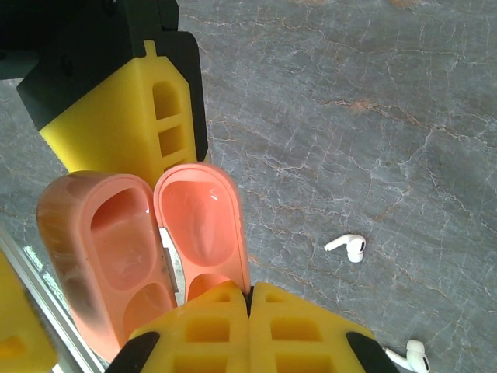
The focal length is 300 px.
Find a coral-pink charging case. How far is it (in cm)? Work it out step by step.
Pixel: (101, 221)
Edge pixels: (59, 278), (240, 209)
Size in the image = sqrt((240 - 59)**2 + (278 - 209)**2) = 194 px
Physical size ~ 5.0 cm
Depth = focal length * physical size / size in the image = 300 * 5.0 / 194 = 7.7 cm
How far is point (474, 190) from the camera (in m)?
0.239
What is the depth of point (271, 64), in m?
0.294
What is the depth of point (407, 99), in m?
0.259
